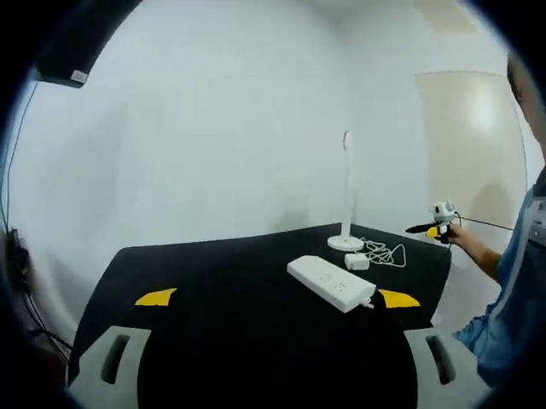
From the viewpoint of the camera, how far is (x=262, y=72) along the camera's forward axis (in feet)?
2.151

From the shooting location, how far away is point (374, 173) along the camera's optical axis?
93.4cm

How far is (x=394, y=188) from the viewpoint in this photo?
2.726 feet

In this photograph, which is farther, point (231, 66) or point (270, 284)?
point (231, 66)

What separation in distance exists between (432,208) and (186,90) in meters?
1.204

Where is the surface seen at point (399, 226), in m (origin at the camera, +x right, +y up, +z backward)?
(0.664, -0.110, -0.818)

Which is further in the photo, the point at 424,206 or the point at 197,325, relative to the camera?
the point at 424,206

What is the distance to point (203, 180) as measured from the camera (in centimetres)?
61.5

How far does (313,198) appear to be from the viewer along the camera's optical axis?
3.060 ft

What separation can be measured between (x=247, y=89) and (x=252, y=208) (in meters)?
0.516

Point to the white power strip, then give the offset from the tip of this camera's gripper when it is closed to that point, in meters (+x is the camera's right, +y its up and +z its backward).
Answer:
(331,283), offset (0.112, -0.108, -0.211)

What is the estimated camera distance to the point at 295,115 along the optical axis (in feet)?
2.605

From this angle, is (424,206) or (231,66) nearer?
(231,66)

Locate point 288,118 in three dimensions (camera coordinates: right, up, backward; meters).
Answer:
(0.050, 0.410, -0.776)

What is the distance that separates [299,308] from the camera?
11.93 inches

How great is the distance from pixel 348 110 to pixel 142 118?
1145mm

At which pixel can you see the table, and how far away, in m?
[213,290], 0.344 m

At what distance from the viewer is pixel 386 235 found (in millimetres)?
810

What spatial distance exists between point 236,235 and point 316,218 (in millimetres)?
459
